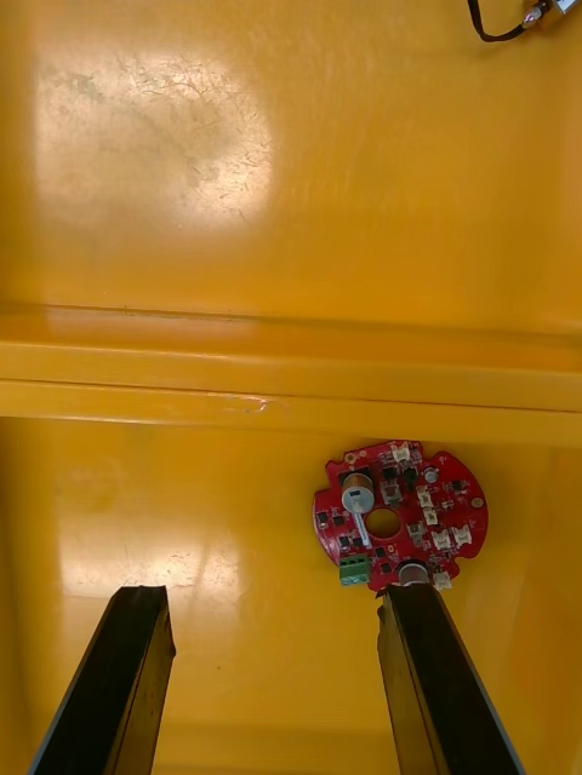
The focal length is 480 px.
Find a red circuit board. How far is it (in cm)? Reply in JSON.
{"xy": [454, 504], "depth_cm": 24.7}
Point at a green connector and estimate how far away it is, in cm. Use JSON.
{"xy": [357, 569], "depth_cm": 25.6}
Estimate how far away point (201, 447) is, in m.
0.256
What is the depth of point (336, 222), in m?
0.225
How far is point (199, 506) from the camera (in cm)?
26.4
